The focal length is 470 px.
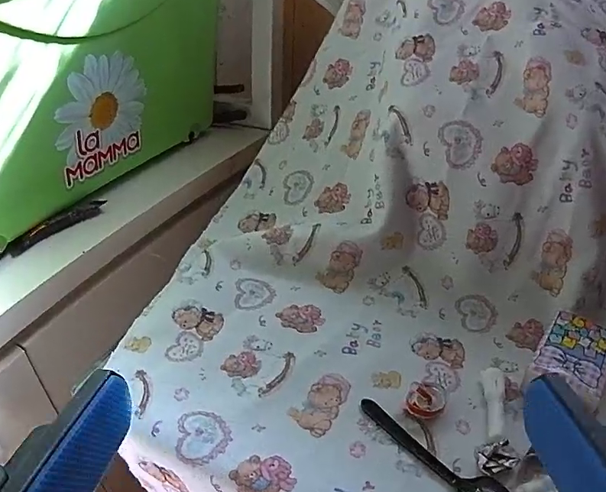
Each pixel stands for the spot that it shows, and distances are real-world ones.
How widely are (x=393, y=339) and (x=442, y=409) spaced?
0.227 feet

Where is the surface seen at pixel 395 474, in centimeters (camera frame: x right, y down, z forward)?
(4.8, 12.1, 22.5)

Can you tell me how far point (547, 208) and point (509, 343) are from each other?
101mm

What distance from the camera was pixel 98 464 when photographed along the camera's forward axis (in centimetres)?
8.9

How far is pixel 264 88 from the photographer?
0.57 m

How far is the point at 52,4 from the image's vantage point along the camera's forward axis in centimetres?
28.7

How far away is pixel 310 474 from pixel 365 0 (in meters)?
0.42

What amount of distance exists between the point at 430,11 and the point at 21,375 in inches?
17.85

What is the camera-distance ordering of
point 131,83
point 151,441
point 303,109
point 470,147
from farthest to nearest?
point 303,109
point 131,83
point 470,147
point 151,441

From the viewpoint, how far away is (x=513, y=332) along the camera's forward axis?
0.32m

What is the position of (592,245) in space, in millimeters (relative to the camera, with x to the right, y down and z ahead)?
(206, 0, 289)

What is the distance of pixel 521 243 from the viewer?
12.62 inches

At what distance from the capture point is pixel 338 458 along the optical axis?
233 millimetres

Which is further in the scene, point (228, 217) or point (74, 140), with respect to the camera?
point (228, 217)

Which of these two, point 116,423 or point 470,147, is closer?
point 116,423

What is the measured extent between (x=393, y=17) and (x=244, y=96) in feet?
0.86

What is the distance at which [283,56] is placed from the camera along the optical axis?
0.56 metres

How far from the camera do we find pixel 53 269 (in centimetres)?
33.7

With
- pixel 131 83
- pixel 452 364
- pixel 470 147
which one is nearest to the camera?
pixel 452 364

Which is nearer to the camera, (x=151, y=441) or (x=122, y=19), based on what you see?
(x=151, y=441)

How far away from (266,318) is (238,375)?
5.5 cm

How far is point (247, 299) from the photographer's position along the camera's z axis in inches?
13.67

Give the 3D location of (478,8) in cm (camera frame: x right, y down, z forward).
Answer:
(14.6, -19.9, 33.8)
